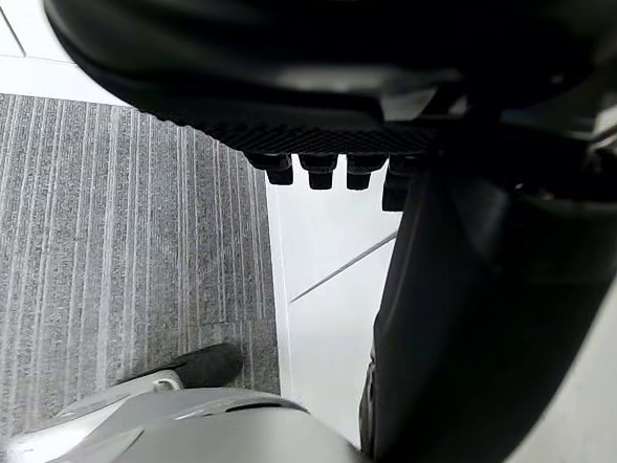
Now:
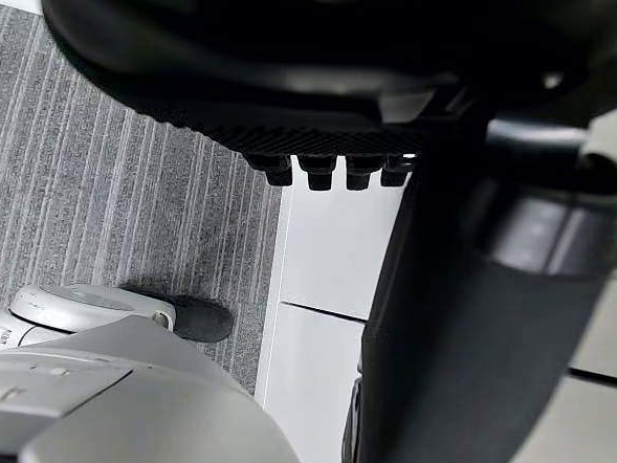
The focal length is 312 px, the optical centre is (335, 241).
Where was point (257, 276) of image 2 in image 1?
[260, 290]
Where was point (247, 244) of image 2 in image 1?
[245, 262]
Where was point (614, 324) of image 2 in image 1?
hidden
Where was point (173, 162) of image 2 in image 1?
[160, 200]
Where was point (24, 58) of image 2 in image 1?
[6, 133]
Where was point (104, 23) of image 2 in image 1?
on the gripper
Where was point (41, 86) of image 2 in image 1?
[25, 155]
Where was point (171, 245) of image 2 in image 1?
[172, 277]
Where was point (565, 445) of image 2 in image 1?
hidden
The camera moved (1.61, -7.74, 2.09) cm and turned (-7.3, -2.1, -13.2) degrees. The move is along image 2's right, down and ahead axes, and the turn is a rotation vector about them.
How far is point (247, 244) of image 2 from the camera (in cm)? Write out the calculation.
Match in image 1: (245, 262)
Lens distortion: small
Without the rotation = (245, 262) rotated by (7.3, 2.1, 13.2) degrees = (259, 203)
Parallax in y = 203 − 244 = -41 px
Pixels from centre = 203 − 241 = -38 px
Depth = (focal length × move down − pixels from centre × move ahead) ÷ parallax = (312 × (-7.74) − (-38) × 2.09) ÷ (-41) = (-2414.88 − (-79.42)) ÷ (-41) = -2335.46 ÷ (-41) = 57.0 cm
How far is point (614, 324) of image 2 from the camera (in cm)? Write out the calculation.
Match in image 1: hidden, so can't triangulate
Depth ≈ 9.3 cm
